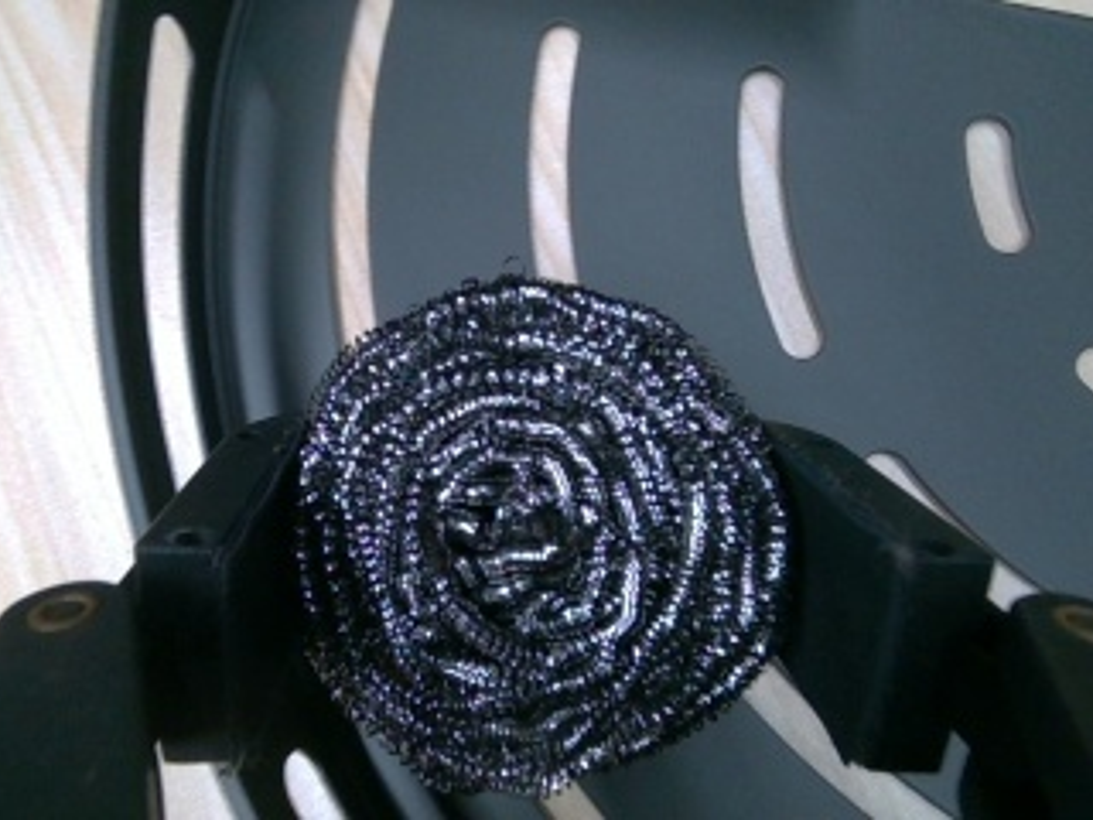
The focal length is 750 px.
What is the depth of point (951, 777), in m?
0.102
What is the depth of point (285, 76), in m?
0.156
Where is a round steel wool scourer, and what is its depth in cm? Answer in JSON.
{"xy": [544, 521], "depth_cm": 7.9}
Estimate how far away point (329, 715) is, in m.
0.128
